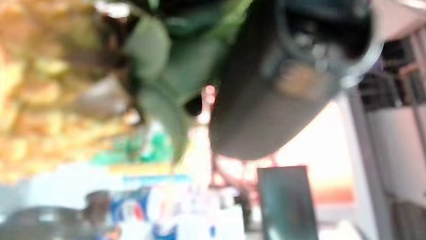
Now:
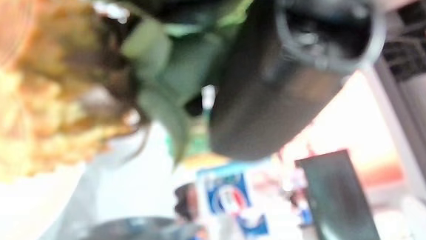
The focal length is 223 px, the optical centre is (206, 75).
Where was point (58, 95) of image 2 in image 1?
moved
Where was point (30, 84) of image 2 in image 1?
moved
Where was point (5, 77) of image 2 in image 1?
moved
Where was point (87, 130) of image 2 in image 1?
moved
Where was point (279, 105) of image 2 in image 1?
on the gripper
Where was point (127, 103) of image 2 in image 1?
moved
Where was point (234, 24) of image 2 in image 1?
moved
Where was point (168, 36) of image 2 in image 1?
moved
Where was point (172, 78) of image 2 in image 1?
moved
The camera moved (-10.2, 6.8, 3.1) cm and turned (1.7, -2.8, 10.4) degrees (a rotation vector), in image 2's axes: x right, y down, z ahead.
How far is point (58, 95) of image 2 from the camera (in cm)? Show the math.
In image 1: it moved, so can't triangulate
Depth by eye: about 8.4 cm
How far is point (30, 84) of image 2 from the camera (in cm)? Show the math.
In image 1: it moved, so can't triangulate
Depth by eye: about 8.1 cm
